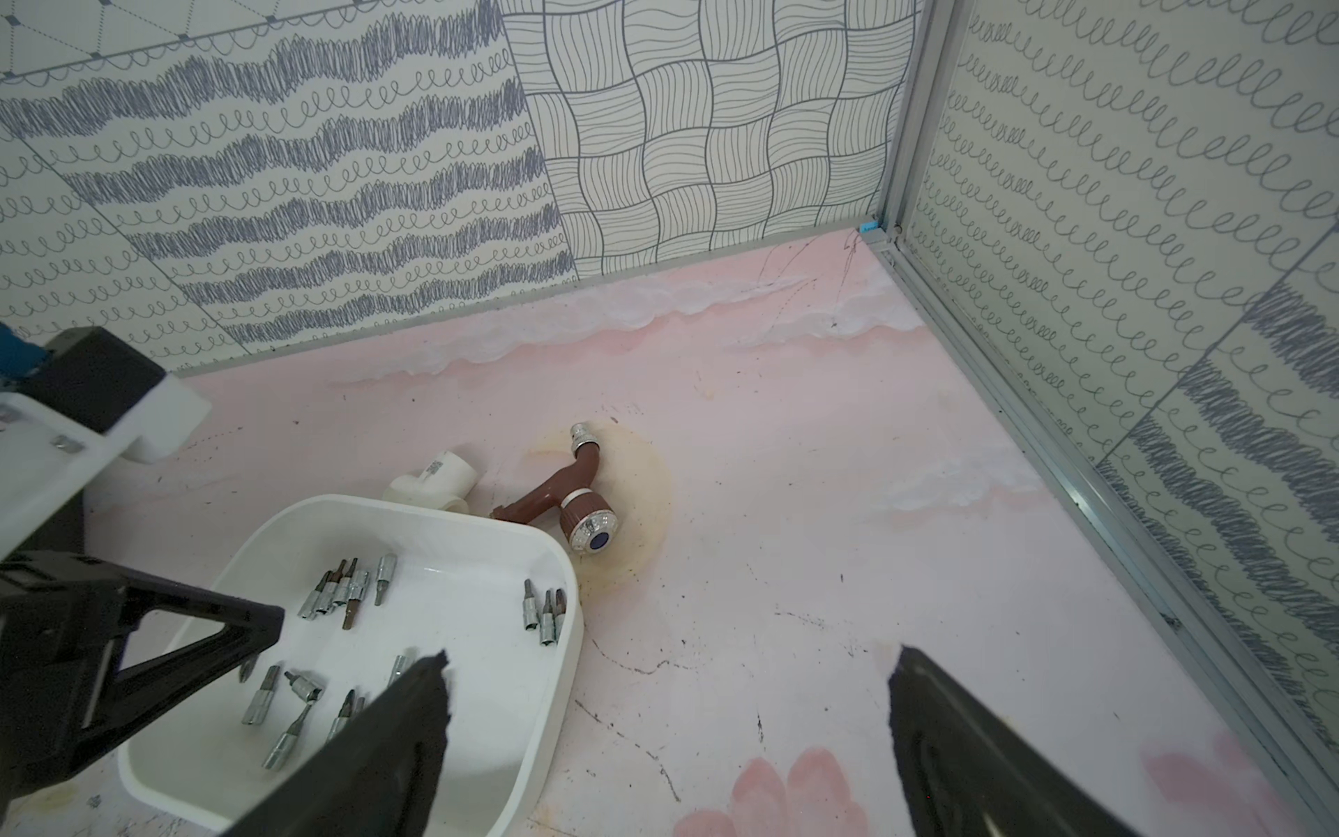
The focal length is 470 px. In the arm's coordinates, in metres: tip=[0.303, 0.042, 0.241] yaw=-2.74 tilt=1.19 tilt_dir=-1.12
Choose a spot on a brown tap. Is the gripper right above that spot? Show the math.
Brown tap: pixel (588, 521)
Going straight down, the gripper lands at: (715, 788)
Offset right in the picture ≈ -0.078 m
Offset up in the picture ≈ 0.138 m
Picture right, in the arm's axes = (cos(yaw), sin(yaw)) = (cos(-2.74), sin(-2.74)) = (-0.920, -0.391)
Picture up, in the arm's axes = (-sin(yaw), cos(yaw)) = (0.391, -0.920)
Move = offset right × picture right + offset up × picture up = -0.078 × (-0.920, -0.391) + 0.138 × (0.391, -0.920) = (0.126, -0.096) m
Target = tip + move = (0.303, 0.042) + (0.126, -0.096) = (0.429, -0.054) m
Length of the move = √(0.126² + (-0.096)²) = 0.158 m
Lined up (within 0.02 m)? 0.158 ≥ 0.02, so no
